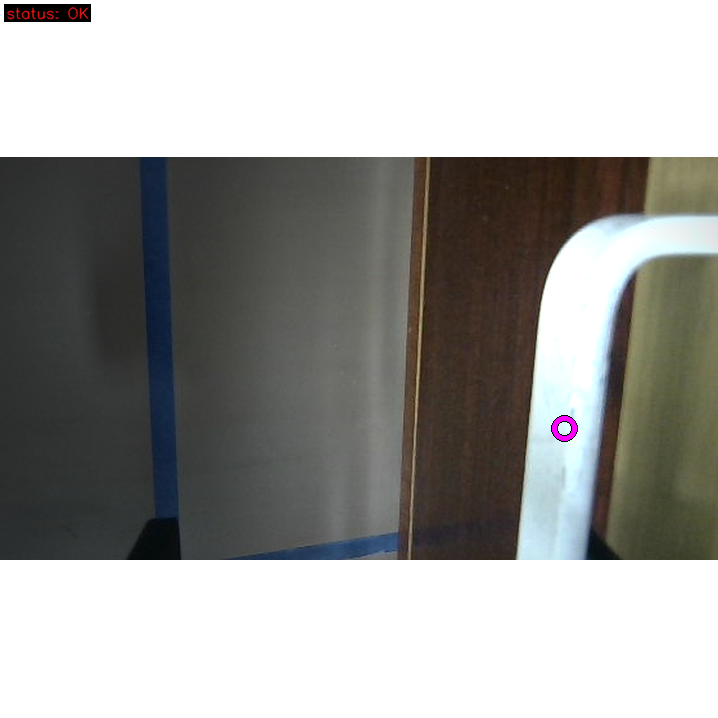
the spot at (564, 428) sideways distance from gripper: right: 44 mm
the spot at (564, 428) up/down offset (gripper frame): up: 35 mm
